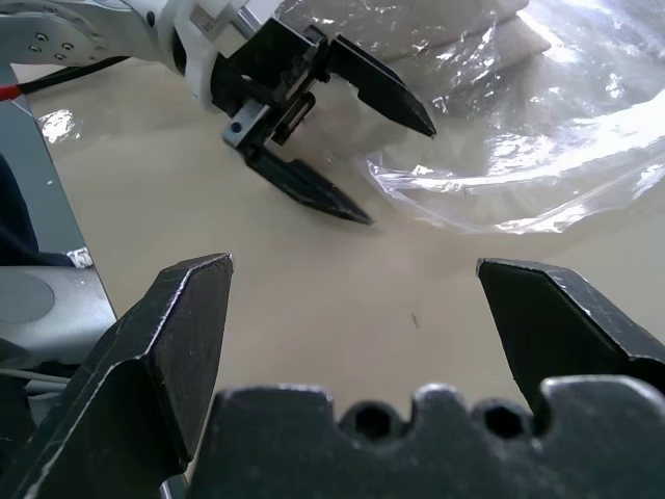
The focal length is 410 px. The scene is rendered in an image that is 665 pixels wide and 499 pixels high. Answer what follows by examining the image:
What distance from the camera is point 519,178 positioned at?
217 millimetres

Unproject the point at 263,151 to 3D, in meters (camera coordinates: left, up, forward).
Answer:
(0.033, 0.050, 0.210)

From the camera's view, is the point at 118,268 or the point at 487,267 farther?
the point at 118,268

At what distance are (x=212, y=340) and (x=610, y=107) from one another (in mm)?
270

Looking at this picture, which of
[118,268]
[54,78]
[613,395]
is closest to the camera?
[613,395]

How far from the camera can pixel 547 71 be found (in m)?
0.261

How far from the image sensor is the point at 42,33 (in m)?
0.220

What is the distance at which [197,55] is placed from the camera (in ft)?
0.645

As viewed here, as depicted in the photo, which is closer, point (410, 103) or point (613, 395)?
point (613, 395)

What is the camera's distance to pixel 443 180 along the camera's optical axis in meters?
0.219

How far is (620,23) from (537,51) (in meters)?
0.073

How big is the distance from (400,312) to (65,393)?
0.468 ft

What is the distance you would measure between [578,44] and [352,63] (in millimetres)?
171

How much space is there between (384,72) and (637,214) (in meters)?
0.145

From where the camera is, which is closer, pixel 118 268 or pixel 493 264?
pixel 493 264

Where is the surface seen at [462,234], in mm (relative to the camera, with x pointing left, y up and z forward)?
(-66, 7, 199)

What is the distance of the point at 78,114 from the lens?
0.262 metres

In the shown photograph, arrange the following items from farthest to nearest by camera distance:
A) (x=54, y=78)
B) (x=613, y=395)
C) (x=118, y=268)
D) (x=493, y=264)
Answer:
(x=54, y=78) → (x=118, y=268) → (x=493, y=264) → (x=613, y=395)

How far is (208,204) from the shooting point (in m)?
0.218

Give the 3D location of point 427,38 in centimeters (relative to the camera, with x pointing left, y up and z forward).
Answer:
(-6.5, 13.5, 26.1)

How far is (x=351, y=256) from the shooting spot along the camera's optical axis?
0.197 metres

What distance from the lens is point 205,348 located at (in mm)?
78

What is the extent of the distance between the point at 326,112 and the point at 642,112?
0.186 metres
